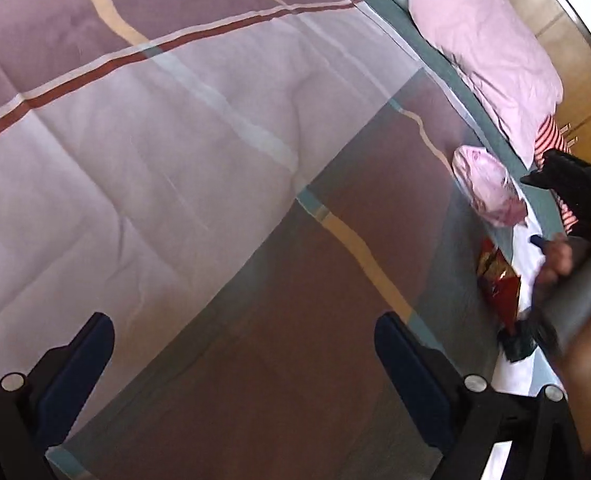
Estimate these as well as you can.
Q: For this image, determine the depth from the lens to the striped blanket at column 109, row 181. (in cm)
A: Looks like 14.1 centimetres.
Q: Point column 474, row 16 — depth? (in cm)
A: Somewhere near 53.1 centimetres.
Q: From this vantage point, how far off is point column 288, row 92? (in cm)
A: It's roughly 23.7 centimetres from the lens.
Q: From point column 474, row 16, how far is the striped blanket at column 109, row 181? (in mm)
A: That's roughly 812 millimetres.
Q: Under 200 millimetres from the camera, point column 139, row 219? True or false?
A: true
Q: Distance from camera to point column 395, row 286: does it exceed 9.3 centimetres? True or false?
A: true
